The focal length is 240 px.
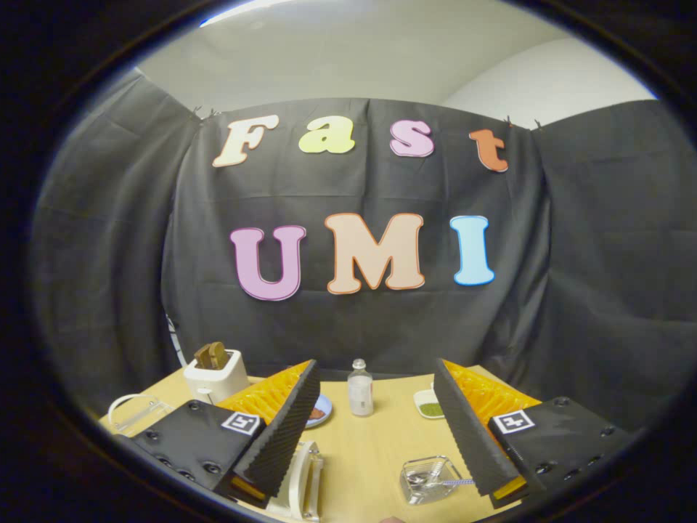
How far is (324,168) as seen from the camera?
929 mm

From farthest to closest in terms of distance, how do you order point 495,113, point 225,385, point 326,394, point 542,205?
point 495,113, point 542,205, point 326,394, point 225,385

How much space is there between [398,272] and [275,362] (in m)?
0.647

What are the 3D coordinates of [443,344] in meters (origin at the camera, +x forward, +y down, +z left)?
(0.809, 0.368, -0.359)

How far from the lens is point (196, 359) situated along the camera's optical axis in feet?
1.535

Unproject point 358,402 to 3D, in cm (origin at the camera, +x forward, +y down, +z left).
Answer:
(48.0, 38.9, -1.0)

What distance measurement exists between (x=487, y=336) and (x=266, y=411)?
3.193 ft

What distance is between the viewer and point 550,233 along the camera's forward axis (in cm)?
81.6

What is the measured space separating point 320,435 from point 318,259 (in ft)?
2.198

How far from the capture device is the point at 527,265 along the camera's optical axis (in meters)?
0.828

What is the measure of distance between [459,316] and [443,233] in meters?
0.382

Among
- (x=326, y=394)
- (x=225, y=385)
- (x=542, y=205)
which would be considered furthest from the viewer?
(x=542, y=205)

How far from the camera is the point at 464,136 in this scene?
93.3cm

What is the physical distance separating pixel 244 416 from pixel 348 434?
20.41 inches

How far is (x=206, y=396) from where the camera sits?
1.280 ft

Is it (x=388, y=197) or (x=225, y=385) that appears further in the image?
(x=388, y=197)

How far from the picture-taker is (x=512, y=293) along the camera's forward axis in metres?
0.820

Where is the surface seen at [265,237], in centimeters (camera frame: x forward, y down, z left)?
(90.4, -10.8, 33.2)

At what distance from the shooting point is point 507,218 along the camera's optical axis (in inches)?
34.50

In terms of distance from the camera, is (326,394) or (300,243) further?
(300,243)

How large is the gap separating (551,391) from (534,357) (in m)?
0.238

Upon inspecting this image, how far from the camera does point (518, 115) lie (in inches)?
40.19

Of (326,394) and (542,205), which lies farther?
(542,205)
